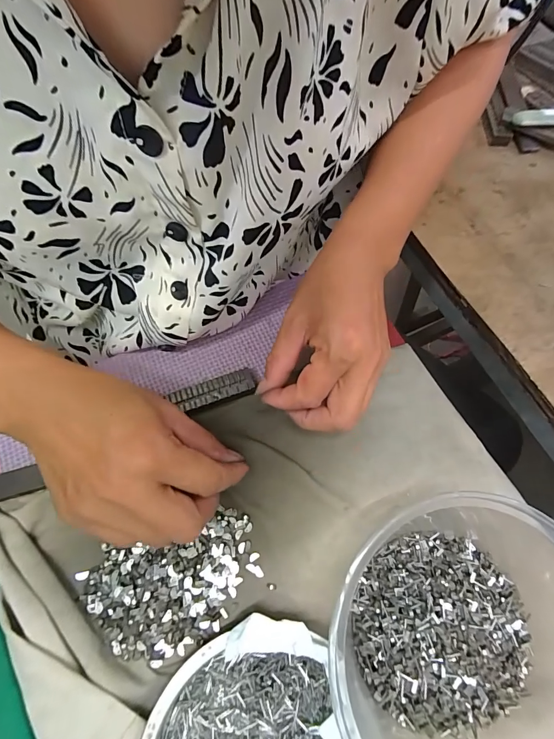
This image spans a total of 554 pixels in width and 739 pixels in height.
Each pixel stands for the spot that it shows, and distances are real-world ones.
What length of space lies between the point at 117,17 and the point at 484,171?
1.005ft

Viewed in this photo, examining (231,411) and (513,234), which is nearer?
(231,411)

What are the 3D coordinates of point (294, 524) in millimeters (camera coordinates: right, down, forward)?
(14, 106, 227)

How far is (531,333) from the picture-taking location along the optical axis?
0.816 ft

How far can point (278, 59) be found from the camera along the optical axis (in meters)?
0.158

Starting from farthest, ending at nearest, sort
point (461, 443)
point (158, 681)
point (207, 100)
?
point (461, 443) > point (158, 681) > point (207, 100)

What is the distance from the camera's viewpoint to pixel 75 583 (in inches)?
8.57

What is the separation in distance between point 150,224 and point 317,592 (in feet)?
0.798

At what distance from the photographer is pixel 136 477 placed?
0.586ft

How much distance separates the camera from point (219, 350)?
0.953ft

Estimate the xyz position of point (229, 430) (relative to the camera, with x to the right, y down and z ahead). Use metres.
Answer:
(-0.030, 0.047, 0.253)

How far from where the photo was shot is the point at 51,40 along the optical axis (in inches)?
6.24

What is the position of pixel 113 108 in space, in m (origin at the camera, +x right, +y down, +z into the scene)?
(-0.068, -0.110, 0.173)

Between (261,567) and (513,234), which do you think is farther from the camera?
(513,234)

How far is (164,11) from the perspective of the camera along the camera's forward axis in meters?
0.156

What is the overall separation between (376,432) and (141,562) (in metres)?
0.175

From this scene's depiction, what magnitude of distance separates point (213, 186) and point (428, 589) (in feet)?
0.837

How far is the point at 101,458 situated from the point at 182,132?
156mm

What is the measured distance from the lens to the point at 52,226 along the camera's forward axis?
21.3 cm

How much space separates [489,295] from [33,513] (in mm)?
353

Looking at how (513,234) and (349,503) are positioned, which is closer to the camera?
(349,503)

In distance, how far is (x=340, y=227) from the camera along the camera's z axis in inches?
8.95

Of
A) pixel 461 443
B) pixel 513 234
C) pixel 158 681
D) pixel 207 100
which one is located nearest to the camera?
pixel 207 100
